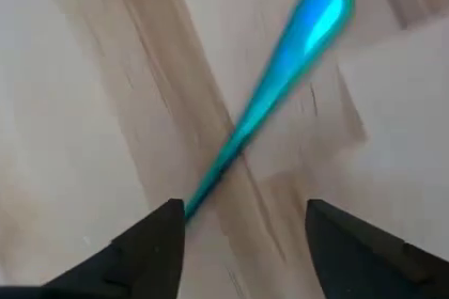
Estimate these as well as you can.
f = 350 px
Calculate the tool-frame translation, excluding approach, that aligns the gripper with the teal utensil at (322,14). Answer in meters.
0.03 meters right, 0.06 meters up

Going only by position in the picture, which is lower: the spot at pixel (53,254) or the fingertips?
The spot at pixel (53,254)

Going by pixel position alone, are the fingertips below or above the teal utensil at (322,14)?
Below

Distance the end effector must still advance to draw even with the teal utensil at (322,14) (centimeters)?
Approx. 4 centimeters

